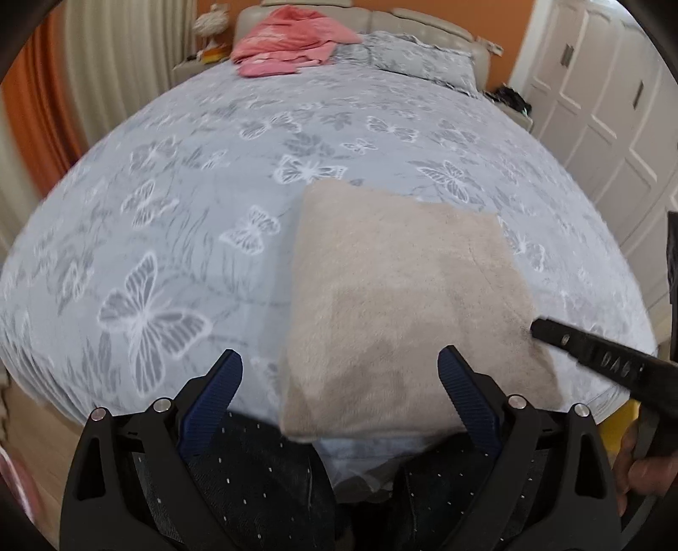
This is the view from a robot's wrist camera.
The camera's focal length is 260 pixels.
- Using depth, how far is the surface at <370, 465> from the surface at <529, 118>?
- 2.525 m
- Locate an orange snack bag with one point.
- I can't spot any orange snack bag.
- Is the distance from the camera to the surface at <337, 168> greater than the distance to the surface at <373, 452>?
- Yes
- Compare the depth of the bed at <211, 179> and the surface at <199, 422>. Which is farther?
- The bed at <211, 179>
